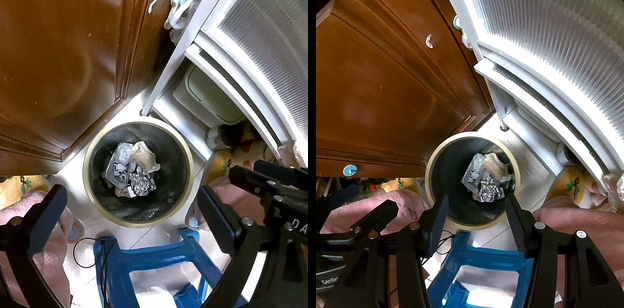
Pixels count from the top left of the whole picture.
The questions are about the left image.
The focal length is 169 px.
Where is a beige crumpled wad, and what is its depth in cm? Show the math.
Position in the image: (144, 154)
Opposite edges: (133, 145), (155, 170)
Apparent size = sqrt((155 - 133)^2 + (170 - 145)^2) = 33 px
True size ≈ 10.5 cm
Depth = focal length * true size / apparent size = 169 * 10.5 / 33 = 53.8 cm
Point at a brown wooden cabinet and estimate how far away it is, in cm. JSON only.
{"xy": [28, 62], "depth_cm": 11.9}
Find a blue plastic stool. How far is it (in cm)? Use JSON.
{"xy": [160, 257], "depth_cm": 39.2}
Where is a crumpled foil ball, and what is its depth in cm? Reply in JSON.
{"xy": [143, 184], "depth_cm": 49.9}
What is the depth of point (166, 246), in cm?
44.0
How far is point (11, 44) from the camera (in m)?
0.087
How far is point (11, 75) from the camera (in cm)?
11.3
